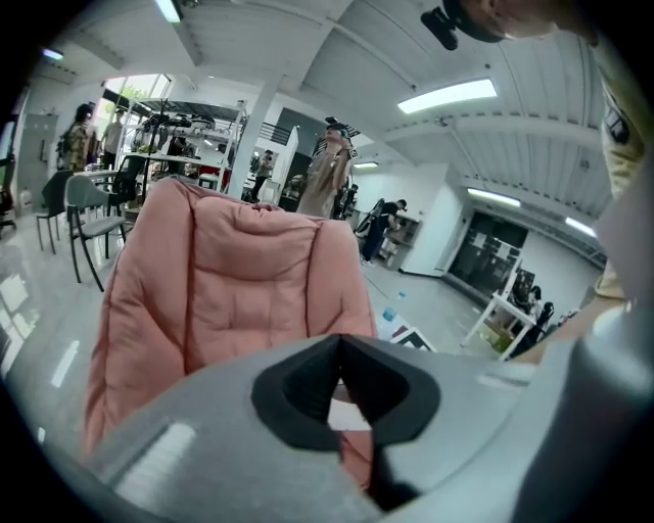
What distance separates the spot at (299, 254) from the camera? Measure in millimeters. 468 millimeters
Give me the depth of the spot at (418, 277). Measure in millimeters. 3722 millimeters
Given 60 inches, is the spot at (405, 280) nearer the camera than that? nope
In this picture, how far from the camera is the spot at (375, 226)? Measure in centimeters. 283.2 centimeters
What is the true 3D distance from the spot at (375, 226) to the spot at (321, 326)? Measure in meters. 2.671 meters
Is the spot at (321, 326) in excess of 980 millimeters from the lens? nope
